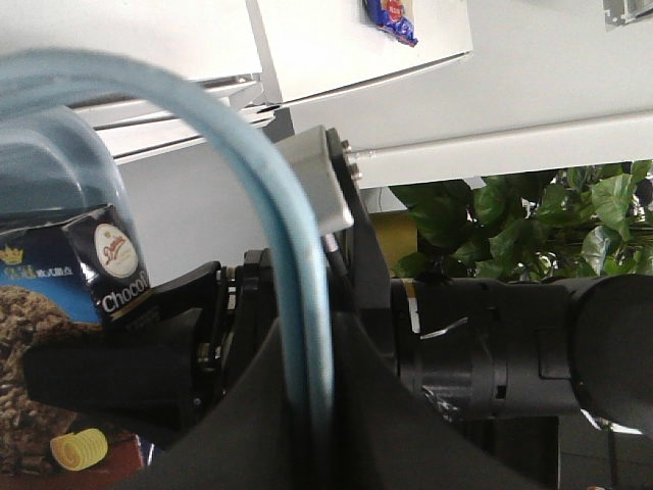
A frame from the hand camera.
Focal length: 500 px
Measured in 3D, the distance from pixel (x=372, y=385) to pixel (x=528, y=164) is 1.238 m.
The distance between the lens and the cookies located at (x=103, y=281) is 0.214 m.
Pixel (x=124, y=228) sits 0.231 m from the camera.
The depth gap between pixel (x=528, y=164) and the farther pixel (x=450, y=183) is 0.374 m.
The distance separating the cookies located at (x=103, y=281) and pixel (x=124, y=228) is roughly 0.028 m.
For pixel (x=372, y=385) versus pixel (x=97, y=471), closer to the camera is pixel (x=372, y=385).
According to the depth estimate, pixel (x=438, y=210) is 1.591 m from the camera.
